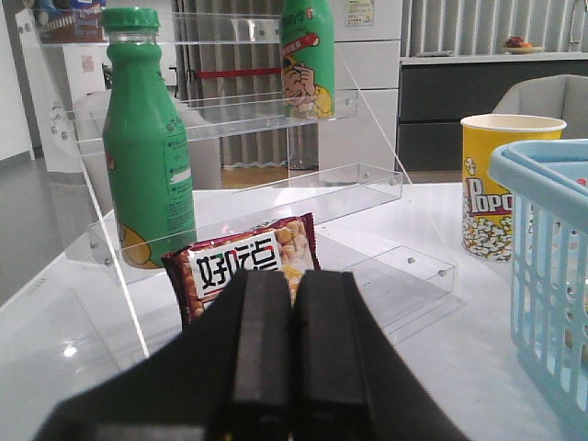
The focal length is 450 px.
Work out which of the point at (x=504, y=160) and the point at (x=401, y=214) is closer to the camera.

It looks like the point at (x=504, y=160) is nearer.

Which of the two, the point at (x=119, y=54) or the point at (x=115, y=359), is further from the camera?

The point at (x=115, y=359), I'd say.

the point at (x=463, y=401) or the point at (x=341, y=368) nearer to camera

The nearer one is the point at (x=341, y=368).

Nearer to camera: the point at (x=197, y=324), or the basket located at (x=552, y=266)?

The point at (x=197, y=324) is closest.

